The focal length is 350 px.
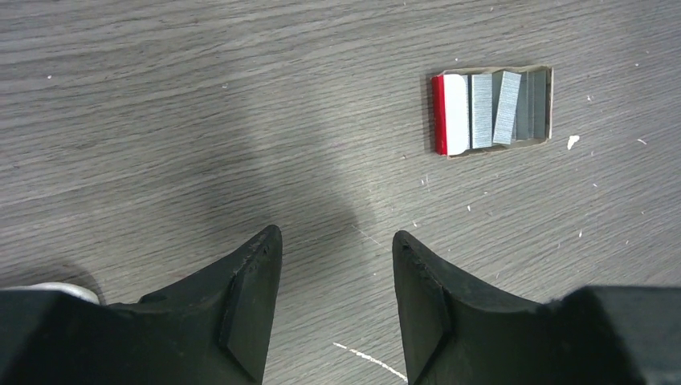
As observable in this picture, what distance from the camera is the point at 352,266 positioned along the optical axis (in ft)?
0.567

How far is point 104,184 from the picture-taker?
5.16 inches

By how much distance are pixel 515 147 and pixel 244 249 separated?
0.526 ft

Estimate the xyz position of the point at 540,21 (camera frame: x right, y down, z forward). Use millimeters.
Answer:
(109, -95, 187)

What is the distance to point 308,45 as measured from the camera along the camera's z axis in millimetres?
148

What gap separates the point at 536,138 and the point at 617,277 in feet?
0.461

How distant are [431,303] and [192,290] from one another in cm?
5.6

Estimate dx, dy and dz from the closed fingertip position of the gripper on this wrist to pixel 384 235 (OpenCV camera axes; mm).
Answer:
(25, 3, 26)

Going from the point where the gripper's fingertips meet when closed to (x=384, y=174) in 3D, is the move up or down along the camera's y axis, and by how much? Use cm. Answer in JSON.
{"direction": "up", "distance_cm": 2.8}

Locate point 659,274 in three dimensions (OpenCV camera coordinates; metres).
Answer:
(0.246, 0.061, 0.264)

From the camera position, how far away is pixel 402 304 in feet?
0.386

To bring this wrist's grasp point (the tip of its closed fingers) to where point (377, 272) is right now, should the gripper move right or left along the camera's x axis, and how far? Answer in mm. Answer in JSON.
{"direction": "right", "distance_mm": 21}

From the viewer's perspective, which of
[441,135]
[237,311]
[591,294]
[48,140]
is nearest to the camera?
[591,294]

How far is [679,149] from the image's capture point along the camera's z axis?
0.247 meters

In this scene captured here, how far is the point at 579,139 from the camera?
0.694 ft

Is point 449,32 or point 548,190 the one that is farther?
point 548,190

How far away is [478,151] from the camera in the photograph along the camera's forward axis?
0.599 ft

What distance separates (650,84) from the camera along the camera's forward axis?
22.5 centimetres

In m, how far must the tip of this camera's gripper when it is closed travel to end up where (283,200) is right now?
0.028

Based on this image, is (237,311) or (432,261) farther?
(432,261)

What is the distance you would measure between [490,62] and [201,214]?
0.529ft

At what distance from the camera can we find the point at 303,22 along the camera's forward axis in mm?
146

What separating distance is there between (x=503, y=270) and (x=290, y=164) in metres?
0.145

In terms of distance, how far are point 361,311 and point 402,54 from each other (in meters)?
0.129

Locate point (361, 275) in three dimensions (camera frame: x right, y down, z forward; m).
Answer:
(0.011, 0.041, 0.175)

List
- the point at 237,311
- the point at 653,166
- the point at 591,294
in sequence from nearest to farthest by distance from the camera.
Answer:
the point at 591,294 < the point at 237,311 < the point at 653,166

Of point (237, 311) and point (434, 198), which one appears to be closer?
point (237, 311)
